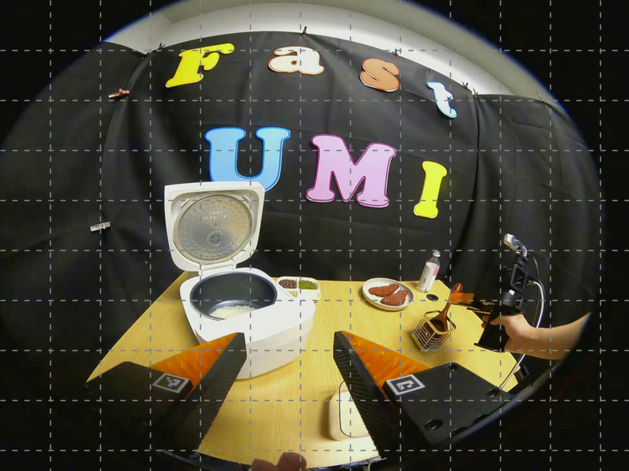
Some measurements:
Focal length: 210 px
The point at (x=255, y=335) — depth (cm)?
29.4
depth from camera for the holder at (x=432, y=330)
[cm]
44.0
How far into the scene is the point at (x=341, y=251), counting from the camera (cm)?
91.4
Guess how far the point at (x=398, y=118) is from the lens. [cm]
74.5
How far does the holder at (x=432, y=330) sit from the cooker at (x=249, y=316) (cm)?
46.2
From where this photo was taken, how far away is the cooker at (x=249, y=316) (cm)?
33.2
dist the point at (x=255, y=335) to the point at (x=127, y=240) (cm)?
87.4
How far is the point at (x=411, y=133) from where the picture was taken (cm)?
77.8
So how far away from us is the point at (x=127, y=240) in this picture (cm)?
68.3
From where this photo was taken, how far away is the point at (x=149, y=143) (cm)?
60.1
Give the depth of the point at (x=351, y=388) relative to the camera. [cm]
9.3
